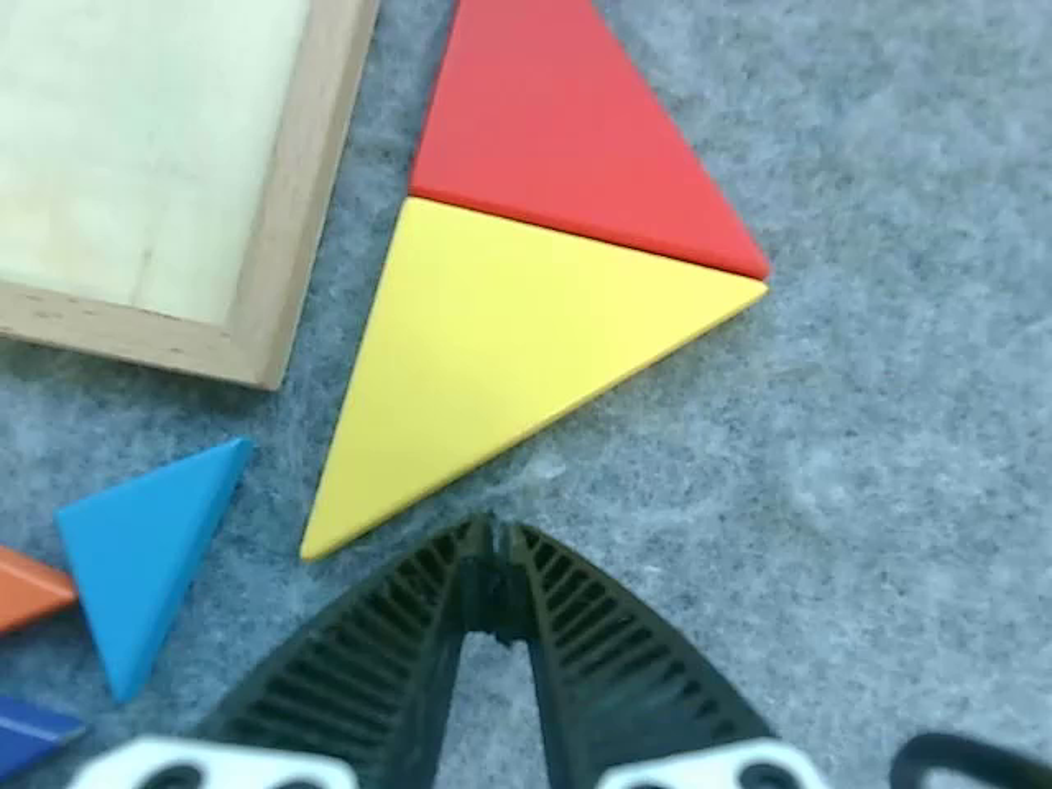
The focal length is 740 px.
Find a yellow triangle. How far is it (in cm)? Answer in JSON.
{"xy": [505, 321], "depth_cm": 13.1}
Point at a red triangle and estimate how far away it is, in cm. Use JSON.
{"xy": [546, 130], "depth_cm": 13.7}
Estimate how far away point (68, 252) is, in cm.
13.9
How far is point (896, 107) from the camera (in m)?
0.147
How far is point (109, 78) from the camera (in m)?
0.144
